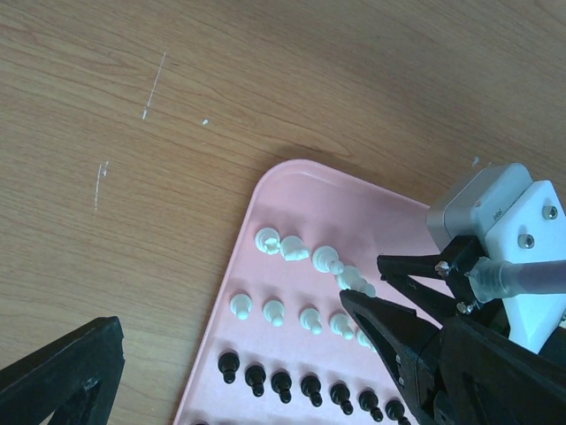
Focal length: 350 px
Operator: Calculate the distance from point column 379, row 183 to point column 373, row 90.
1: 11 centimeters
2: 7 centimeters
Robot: 2
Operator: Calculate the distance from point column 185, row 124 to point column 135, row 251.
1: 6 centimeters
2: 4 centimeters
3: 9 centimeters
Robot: 3
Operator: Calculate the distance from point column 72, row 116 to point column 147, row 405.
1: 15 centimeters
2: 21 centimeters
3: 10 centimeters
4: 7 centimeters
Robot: 2
